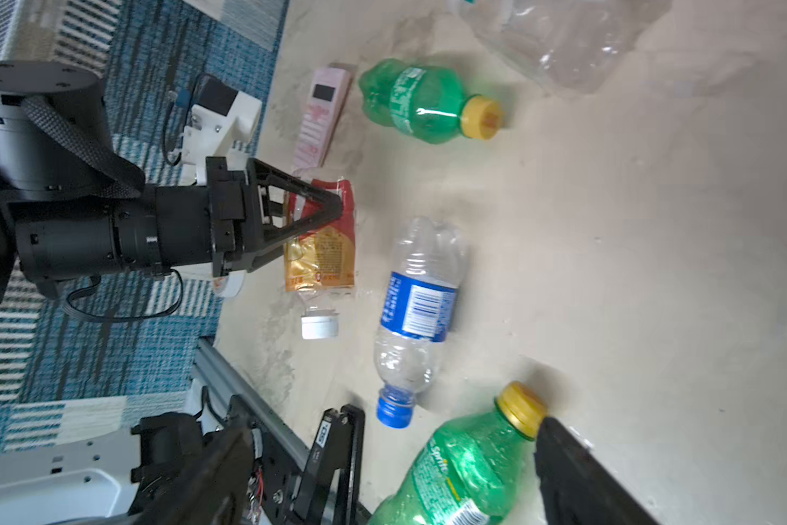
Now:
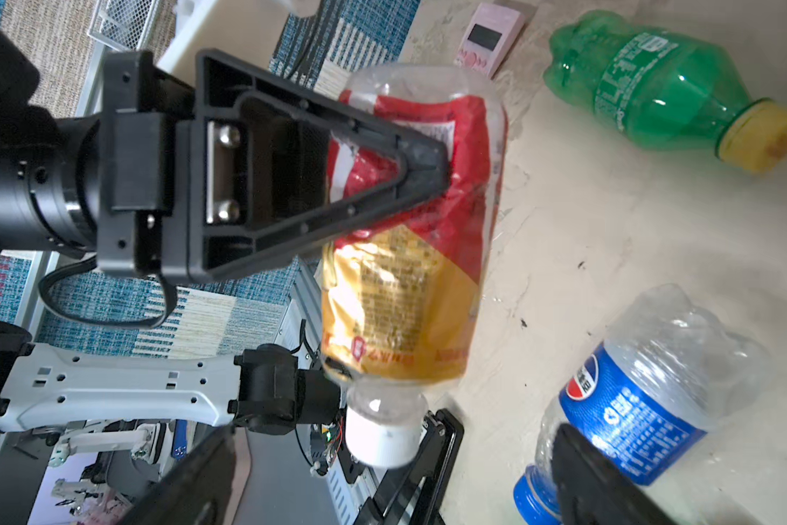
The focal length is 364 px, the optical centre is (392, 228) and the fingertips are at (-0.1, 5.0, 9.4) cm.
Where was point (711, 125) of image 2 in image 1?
[453, 116]
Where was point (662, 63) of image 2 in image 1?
[419, 83]
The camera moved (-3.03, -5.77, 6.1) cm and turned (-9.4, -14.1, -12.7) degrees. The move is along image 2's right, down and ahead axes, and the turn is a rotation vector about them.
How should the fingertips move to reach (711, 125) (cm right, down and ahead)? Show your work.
Same point in image 1: (453, 116)
Lens distortion: small
Without the rotation = (453, 116) rotated by (9.4, 14.1, 12.7) degrees = (594, 63)
Shift in x = 594 - 711 = -117 px
Pixels from centre = 594 - 392 = 202 px
Depth = (focal length * move right - pixels from centre * move ahead) / shift = (364 * (-3.03) - 202 * 6.1) / (-117) = (-1102.92 - 1232.2) / (-117) = -2335.12 / (-117) = 20.0 cm
Right of the camera ~ 17.7 cm
Down from the camera ~ -5.3 cm
Offset = (right, down, depth) - fingertips = (17.7, -5.3, 20.0) - (-0.1, 5.0, 9.4) = (17.8, -10.3, 10.6) cm
Between the fingers? no
